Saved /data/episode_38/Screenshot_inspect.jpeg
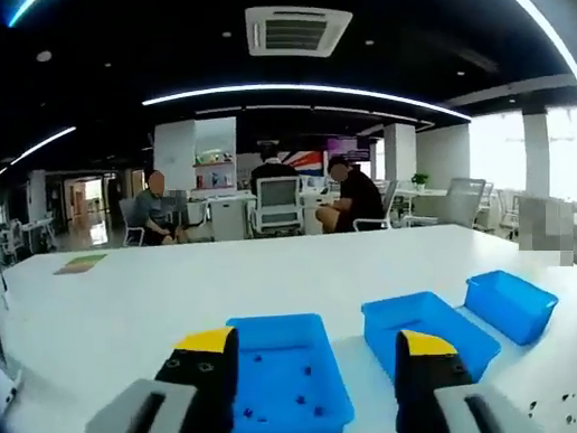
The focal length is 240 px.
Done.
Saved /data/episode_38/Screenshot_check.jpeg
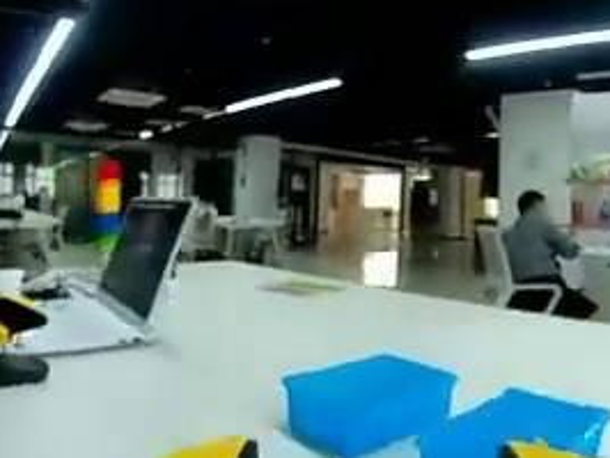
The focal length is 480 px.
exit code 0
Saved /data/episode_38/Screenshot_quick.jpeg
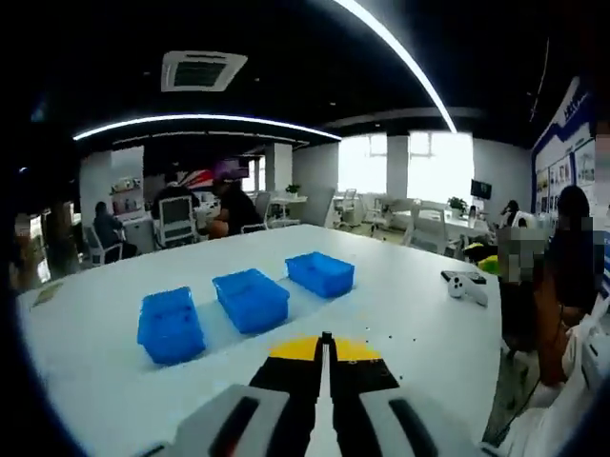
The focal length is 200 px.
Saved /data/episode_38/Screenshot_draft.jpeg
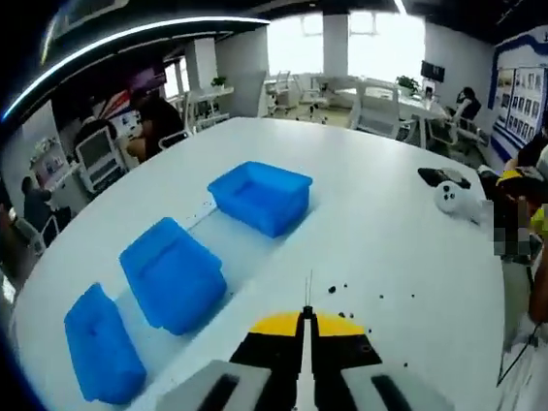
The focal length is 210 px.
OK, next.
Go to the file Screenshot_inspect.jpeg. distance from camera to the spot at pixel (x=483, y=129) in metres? Along the camera's viewing axis, the spot at pixel (x=483, y=129) is 3.45 metres out.
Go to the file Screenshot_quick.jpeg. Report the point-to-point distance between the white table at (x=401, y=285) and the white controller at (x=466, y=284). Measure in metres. Taking depth into account, the white table at (x=401, y=285) and the white controller at (x=466, y=284) are 0.20 metres apart.
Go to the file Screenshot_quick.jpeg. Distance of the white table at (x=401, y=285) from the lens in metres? The image puts the white table at (x=401, y=285) at a depth of 0.53 metres.
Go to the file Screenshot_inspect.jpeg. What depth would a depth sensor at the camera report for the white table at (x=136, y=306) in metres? The white table at (x=136, y=306) sits 0.40 metres from the camera.
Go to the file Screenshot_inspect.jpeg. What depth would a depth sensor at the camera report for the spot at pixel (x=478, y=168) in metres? Relative to the camera, the spot at pixel (x=478, y=168) sits at a depth of 3.75 metres.
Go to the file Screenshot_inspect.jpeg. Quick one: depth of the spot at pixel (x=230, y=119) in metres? Relative to the camera, the spot at pixel (x=230, y=119) sits at a depth of 3.77 metres.
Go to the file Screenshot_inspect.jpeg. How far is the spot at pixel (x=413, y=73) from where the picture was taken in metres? Along the camera's viewing axis, the spot at pixel (x=413, y=73) is 2.75 metres out.
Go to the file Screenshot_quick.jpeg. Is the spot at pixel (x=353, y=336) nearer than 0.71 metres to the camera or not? yes
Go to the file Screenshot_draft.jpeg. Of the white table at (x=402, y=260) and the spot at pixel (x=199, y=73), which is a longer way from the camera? Between the spot at pixel (x=199, y=73) and the white table at (x=402, y=260), the one that lies farther from the camera is the spot at pixel (x=199, y=73).
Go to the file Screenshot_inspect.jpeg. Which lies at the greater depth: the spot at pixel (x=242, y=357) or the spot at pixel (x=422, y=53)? Out of the spot at pixel (x=242, y=357) and the spot at pixel (x=422, y=53), the one further from the camera is the spot at pixel (x=422, y=53).
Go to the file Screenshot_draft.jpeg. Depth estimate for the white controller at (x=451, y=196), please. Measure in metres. The camera is separated from the white controller at (x=451, y=196) by 0.31 metres.
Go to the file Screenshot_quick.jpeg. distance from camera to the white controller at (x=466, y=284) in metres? Relative to the camera, the white controller at (x=466, y=284) sits at a depth of 0.43 metres.
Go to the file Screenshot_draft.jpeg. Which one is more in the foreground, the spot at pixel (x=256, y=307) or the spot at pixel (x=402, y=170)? Between the spot at pixel (x=402, y=170) and the spot at pixel (x=256, y=307), the nearer to the camera turns out to be the spot at pixel (x=256, y=307).
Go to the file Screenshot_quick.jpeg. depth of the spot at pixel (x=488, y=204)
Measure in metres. Measured from the camera, the spot at pixel (x=488, y=204) is 3.11 metres away.
